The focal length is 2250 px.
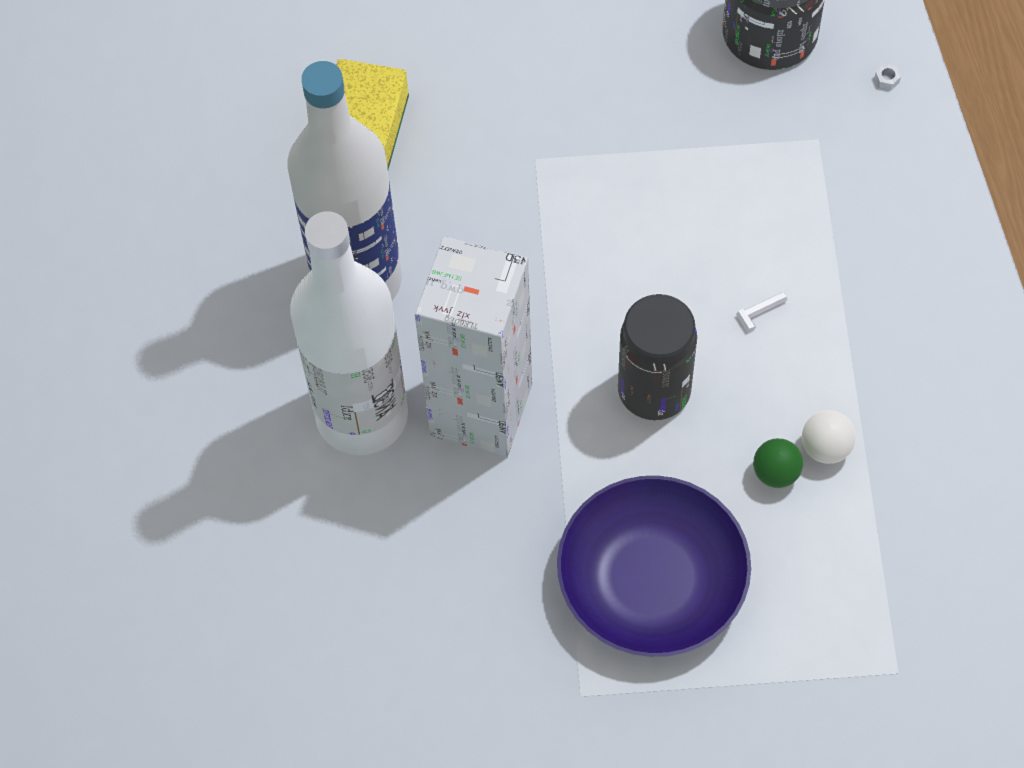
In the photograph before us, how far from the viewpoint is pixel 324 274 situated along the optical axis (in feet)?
5.258

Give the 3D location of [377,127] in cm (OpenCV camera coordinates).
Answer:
(-11.4, -21.8, 191.8)

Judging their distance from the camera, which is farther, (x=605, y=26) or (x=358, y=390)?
(x=605, y=26)

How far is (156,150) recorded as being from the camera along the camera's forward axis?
1.960 m

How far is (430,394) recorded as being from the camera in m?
1.759

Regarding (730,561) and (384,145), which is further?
(384,145)

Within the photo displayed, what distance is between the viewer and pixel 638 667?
1.744 m

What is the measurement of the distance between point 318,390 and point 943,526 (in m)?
0.506

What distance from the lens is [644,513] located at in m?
1.790

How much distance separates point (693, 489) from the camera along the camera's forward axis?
5.831 ft

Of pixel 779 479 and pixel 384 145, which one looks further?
pixel 384 145

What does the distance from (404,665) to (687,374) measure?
1.044ft

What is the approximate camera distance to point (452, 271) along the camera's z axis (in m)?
1.655

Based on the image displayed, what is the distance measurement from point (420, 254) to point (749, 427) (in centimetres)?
31.7

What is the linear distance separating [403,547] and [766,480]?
0.293 meters

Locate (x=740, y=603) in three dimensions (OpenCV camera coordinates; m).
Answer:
(0.176, 0.169, 1.734)

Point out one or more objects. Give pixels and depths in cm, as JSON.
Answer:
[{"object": "box", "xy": [475, 345], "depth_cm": 165.7}]

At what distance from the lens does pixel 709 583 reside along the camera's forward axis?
1.767 metres
